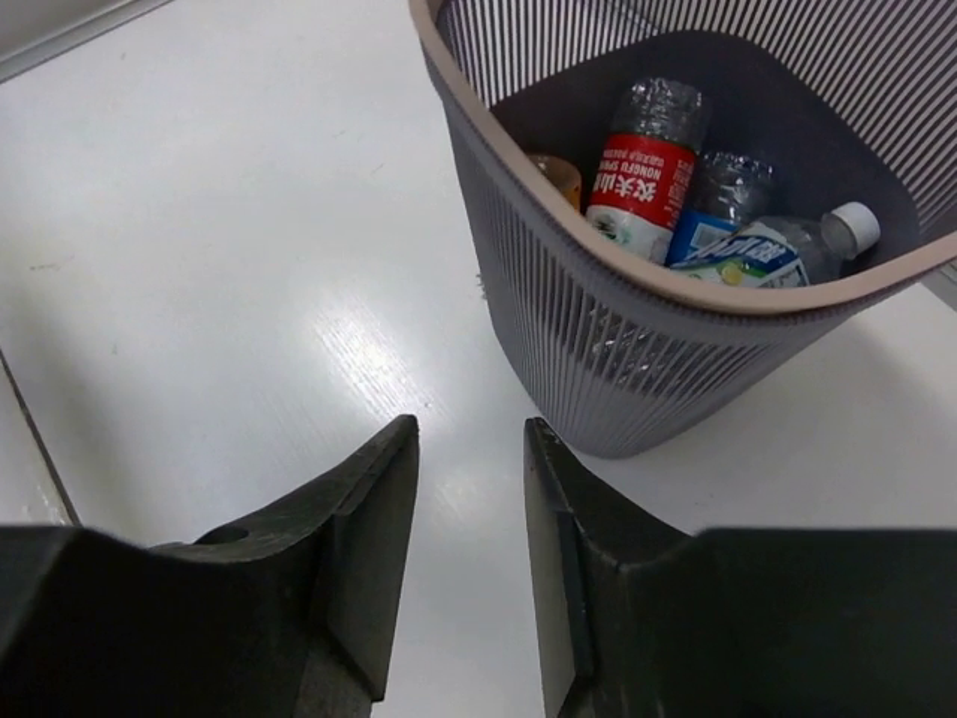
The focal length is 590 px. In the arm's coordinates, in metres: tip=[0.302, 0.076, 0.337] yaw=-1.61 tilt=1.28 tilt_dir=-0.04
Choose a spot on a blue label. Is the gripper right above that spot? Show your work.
Blue label: pixel (699, 231)
Spot straight below the gripper: (485, 548)
Gap right in the picture ≈ 0.146 m
Gap up in the picture ≈ 0.193 m
Picture right, in the arm's axes = (cos(yaw), sin(yaw)) = (cos(-1.61), sin(-1.61)) = (-0.039, -0.999)
Picture up, in the arm's axes = (-sin(yaw), cos(yaw)) = (0.999, -0.039)
Move = gap right × picture right + gap up × picture up = 0.146 × (-0.039, -0.999) + 0.193 × (0.999, -0.039) = (0.187, -0.153) m
Goal = tip + move = (0.302, 0.076) + (0.187, -0.153) = (0.489, -0.077) m
Distance to move = √(0.187² + (-0.153)²) = 0.242 m
Lined up (within 0.02 m)? 0.242 ≥ 0.02, so no
